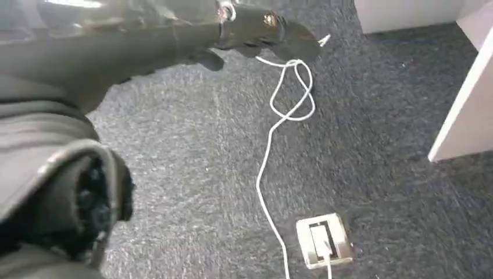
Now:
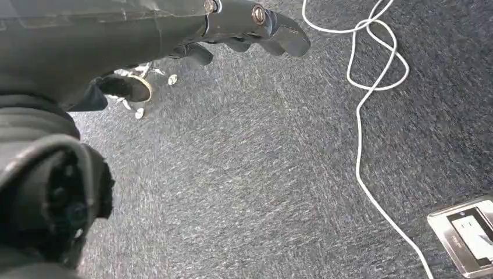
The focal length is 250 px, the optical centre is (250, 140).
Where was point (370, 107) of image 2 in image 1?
[281, 132]
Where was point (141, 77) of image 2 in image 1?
hidden
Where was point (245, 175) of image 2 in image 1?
[169, 166]
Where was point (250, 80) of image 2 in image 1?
[193, 83]
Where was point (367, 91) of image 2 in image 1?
[281, 118]
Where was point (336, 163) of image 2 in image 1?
[244, 170]
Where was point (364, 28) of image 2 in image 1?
[293, 67]
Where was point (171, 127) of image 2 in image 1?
[110, 108]
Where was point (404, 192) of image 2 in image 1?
[287, 202]
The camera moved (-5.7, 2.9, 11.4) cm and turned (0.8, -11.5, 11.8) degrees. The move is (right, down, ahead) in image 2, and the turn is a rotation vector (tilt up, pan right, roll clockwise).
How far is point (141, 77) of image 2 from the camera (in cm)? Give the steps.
In image 1: hidden, so can't triangulate
Depth by eye ≈ 90.7 cm
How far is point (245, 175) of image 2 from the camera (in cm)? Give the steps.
In image 1: (169, 166)
Lens distortion: small
Corrected for the turn = (169, 166) rotated by (-0.8, 11.5, -11.8) degrees = (228, 179)
Disparity in x = 228 - 245 = -17 px
Pixels from centre = 228 - 250 = -22 px
Depth = (focal length × move right - pixels from centre × move ahead) / disparity = (250 × (-5.7) - (-22) × 11.4) / (-17) = (-1425 - (-250.8)) / (-17) = -1174.2 / (-17) = 69.1 cm
